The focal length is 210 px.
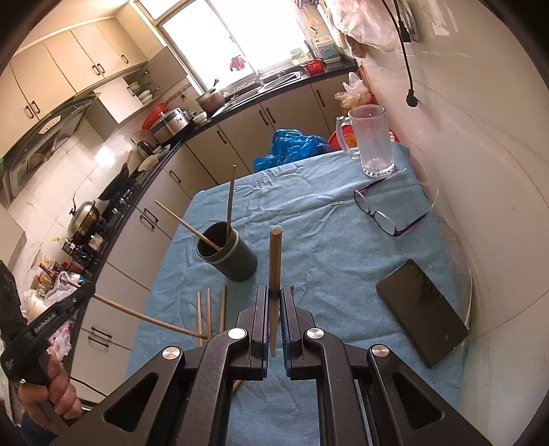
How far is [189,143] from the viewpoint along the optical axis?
5.020 feet

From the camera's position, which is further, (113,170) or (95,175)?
(113,170)

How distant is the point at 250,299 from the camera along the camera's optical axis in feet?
1.253

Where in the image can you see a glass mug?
(372,142)

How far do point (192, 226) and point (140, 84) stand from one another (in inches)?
79.60

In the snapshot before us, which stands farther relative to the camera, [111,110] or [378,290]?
[111,110]

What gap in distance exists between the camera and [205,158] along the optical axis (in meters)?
1.647

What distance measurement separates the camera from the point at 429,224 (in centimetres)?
29.8

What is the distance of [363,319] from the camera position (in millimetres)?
271

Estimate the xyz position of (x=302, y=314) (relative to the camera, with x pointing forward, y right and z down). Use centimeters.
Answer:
(9.6, 1.5, 3.7)

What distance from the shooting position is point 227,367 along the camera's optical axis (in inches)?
2.44

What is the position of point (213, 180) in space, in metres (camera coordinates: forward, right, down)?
(1.845, -0.525, -0.513)

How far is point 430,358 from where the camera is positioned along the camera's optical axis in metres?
0.181

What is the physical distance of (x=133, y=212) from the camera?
106.8 centimetres

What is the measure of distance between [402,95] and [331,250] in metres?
0.623

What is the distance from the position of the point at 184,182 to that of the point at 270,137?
2.432 ft

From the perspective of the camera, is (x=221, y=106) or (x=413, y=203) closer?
(x=413, y=203)

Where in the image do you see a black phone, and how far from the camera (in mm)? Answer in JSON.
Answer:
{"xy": [422, 310], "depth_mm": 226}

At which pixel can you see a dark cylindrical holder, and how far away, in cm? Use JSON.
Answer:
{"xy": [229, 256], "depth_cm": 35.9}

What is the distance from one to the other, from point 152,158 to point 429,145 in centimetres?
172.4
